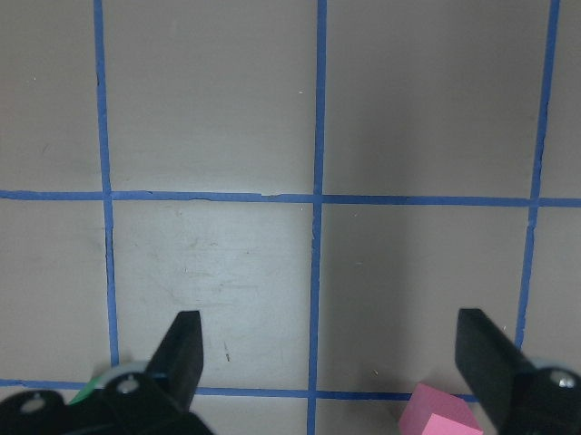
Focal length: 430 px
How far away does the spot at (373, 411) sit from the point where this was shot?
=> 20.1 in
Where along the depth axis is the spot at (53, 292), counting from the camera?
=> 19.6 in
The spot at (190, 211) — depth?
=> 18.9 in
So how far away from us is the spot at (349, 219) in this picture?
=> 18.7 in
